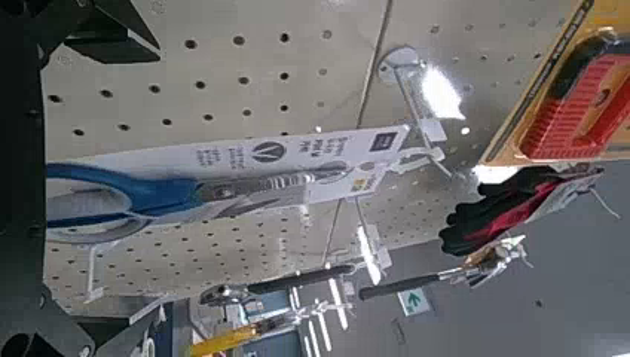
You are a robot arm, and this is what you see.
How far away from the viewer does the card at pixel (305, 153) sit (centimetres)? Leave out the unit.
17.0
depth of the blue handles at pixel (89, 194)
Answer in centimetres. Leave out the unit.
15.7
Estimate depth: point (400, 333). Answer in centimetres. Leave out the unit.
291.9
